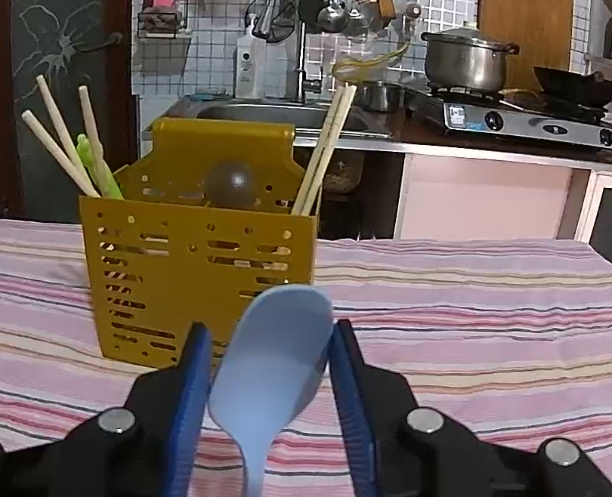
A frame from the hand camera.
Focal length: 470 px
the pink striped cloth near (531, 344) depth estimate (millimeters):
358
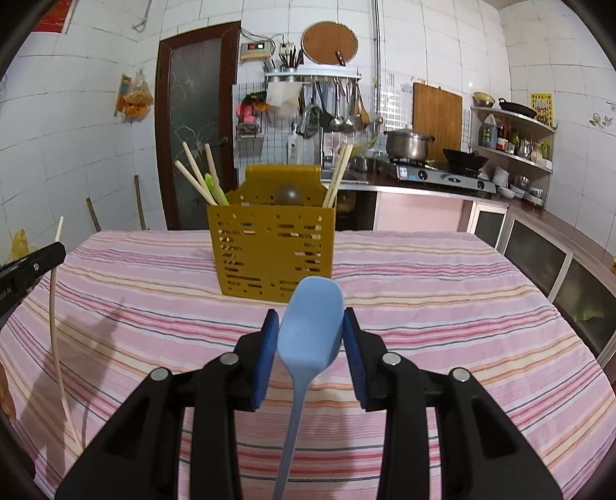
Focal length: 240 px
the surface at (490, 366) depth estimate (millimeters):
178
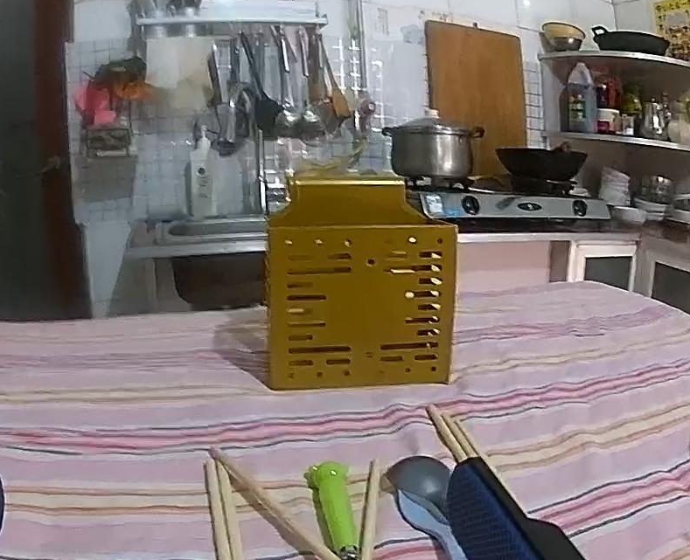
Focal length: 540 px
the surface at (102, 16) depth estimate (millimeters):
1427
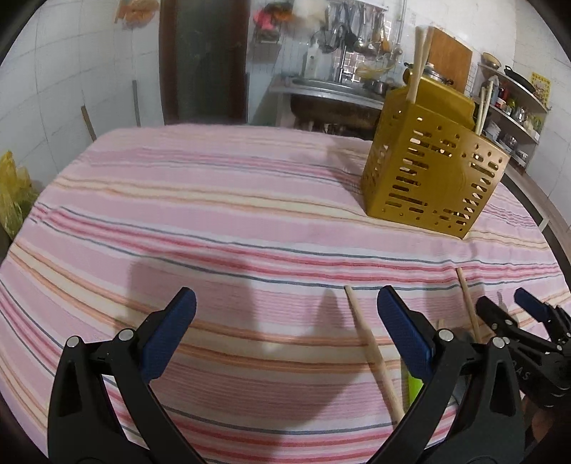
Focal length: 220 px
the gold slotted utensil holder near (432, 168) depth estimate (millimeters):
175
